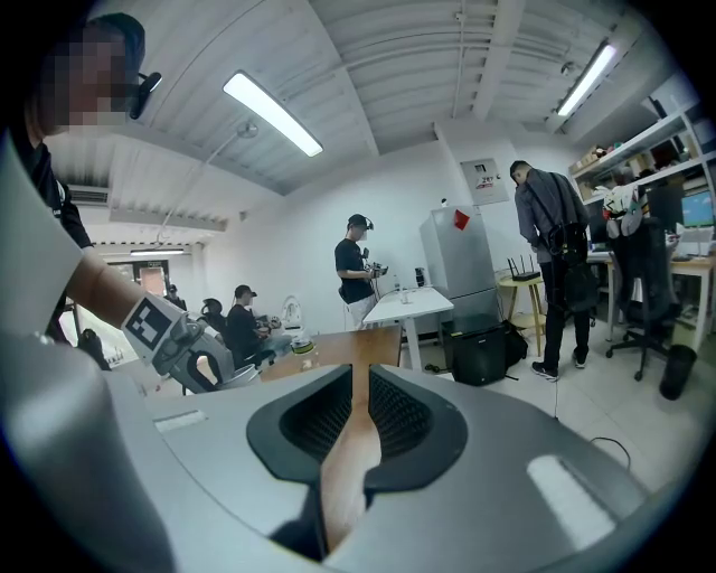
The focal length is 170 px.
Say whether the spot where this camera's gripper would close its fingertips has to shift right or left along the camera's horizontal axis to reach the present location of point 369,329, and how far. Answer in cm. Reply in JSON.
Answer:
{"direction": "right", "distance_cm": 5.5}

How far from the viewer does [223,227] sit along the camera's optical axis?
10.005 feet

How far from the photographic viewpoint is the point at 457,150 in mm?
1623

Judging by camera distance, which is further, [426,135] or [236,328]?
[426,135]

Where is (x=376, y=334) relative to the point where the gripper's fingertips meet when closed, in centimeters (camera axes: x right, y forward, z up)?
(8.7, 77.9, -23.7)

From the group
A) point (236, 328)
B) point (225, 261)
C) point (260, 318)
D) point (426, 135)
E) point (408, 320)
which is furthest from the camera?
point (225, 261)

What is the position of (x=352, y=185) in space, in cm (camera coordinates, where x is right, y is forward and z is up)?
(-12.5, 224.3, 136.8)

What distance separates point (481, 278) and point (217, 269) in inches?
191.61

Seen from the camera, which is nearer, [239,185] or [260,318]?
[239,185]

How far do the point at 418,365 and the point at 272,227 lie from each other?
295.9cm

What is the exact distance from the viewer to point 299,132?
4.010 feet

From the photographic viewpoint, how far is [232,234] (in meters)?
3.04

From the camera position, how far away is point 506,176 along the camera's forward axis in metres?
1.48

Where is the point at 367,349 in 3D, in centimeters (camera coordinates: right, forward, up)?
(2.6, 71.0, -30.5)

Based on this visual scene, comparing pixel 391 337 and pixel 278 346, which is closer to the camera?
pixel 391 337

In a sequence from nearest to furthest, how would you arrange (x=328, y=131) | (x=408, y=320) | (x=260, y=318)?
(x=408, y=320), (x=328, y=131), (x=260, y=318)

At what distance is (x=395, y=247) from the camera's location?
6.985 ft

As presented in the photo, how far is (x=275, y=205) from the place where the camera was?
8.702 feet

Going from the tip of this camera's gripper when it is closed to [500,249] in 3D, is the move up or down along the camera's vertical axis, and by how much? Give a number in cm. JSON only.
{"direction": "up", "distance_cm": 41.5}

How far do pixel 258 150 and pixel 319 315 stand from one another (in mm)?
2435

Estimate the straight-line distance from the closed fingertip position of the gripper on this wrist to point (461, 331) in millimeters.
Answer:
1337

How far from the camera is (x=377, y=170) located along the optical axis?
6.983 ft

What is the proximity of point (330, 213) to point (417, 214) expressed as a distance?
1.23 m

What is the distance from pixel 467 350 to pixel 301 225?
2637mm

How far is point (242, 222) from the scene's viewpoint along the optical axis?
9.618 feet

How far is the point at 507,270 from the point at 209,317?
316.4cm

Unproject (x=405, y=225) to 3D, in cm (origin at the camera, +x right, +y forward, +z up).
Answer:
(56.1, 207.1, 70.3)
